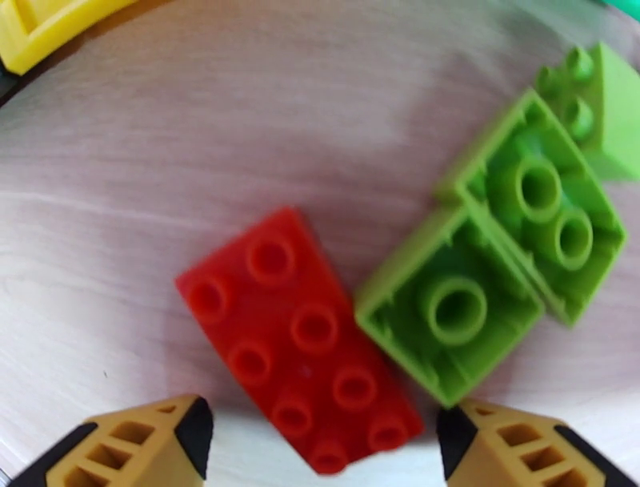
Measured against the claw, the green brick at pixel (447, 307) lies right.
